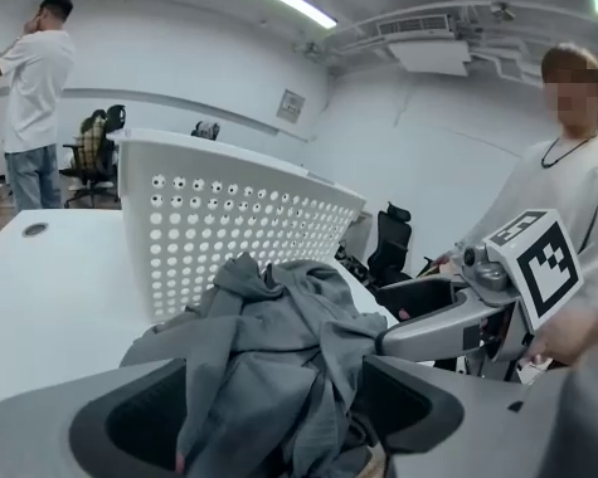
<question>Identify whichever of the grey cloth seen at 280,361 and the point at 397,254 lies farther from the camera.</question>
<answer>point at 397,254</answer>
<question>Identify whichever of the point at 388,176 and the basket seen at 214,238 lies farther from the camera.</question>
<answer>point at 388,176</answer>
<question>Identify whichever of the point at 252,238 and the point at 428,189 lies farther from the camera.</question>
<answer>point at 428,189</answer>
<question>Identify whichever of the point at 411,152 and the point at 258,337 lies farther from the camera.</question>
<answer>point at 411,152</answer>
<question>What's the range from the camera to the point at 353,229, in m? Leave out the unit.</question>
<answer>2.79</answer>
